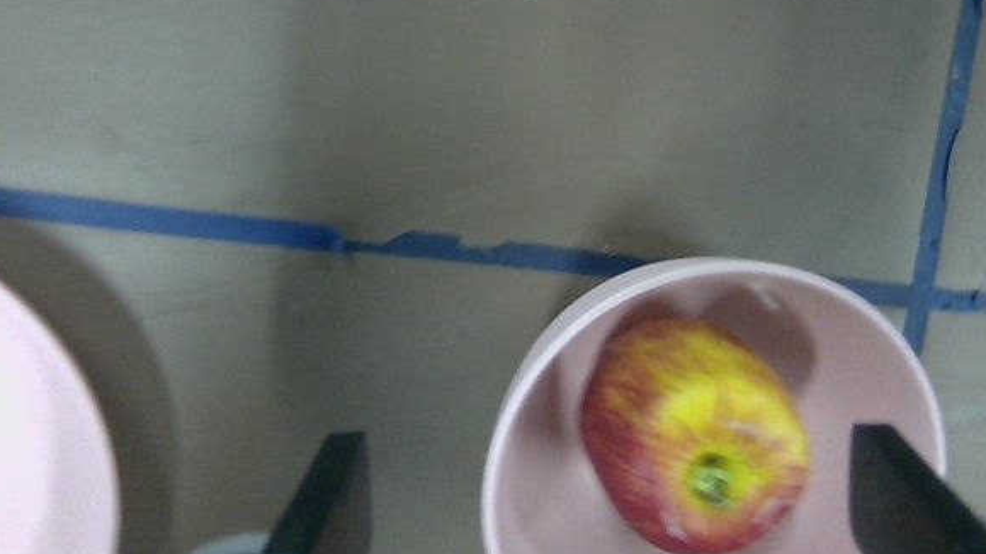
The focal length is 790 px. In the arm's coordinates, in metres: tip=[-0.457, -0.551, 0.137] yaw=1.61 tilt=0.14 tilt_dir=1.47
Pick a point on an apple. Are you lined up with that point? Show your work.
Apple: at (694, 432)
Where the gripper would land: (551, 335)
Offset right in the image ≈ 0.044 m
Offset up in the image ≈ -0.034 m
Image right, in the arm's axes = (cos(yaw), sin(yaw)) = (cos(1.61), sin(1.61)) = (-0.039, 0.999)
Image up, in the arm's axes = (-sin(yaw), cos(yaw)) = (-0.999, -0.039)
Move = offset right × image right + offset up × image up = 0.044 × (-0.039, 0.999) + (-0.034) × (-0.999, -0.039) = (0.032, 0.045) m
Target = tip + move = (-0.457, -0.551) + (0.032, 0.045) = (-0.425, -0.506) m
Length of the move = √(0.032² + 0.045²) = 0.055 m
Lined up (within 0.02 m)? 0.055 ≥ 0.02, so no
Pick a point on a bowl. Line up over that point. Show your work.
Bowl: at (849, 369)
Where the gripper would land: (551, 335)
Offset right in the image ≈ 0.108 m
Offset up in the image ≈ -0.028 m
Image right, in the arm's axes = (cos(yaw), sin(yaw)) = (cos(1.61), sin(1.61)) = (-0.039, 0.999)
Image up, in the arm's axes = (-sin(yaw), cos(yaw)) = (-0.999, -0.039)
Move = offset right × image right + offset up × image up = 0.108 × (-0.039, 0.999) + (-0.028) × (-0.999, -0.039) = (0.024, 0.109) m
Target = tip + move = (-0.457, -0.551) + (0.024, 0.109) = (-0.433, -0.442) m
Length of the move = √(0.024² + 0.109²) = 0.112 m
Lined up already (within 0.02 m)? 0.112 ≥ 0.02, so no
